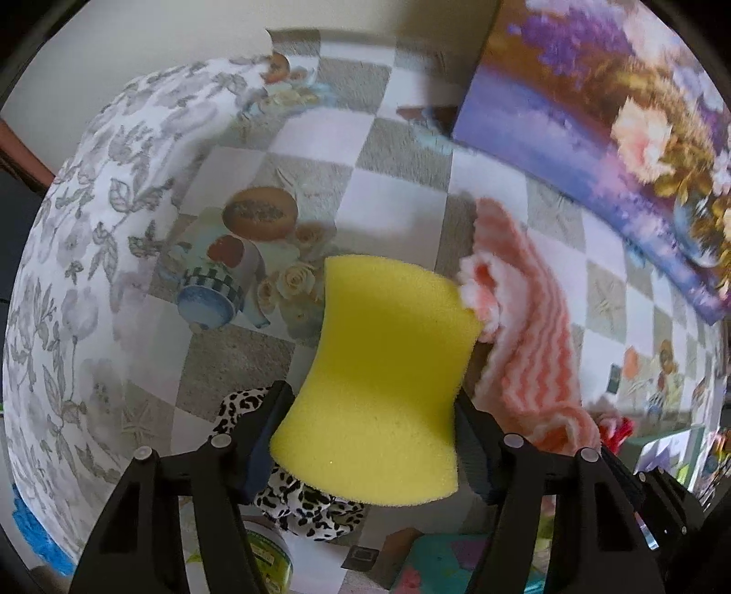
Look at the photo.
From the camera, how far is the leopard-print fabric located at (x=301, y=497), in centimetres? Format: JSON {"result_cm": 10.6}
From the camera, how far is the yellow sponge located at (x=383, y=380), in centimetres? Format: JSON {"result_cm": 9.7}
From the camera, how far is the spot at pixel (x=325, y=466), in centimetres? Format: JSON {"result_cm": 8.1}
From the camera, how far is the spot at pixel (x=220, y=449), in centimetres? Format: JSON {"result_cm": 6.9}
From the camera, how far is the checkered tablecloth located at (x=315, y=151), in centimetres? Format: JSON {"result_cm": 17.6}
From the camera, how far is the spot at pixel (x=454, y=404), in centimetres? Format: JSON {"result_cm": 10.1}
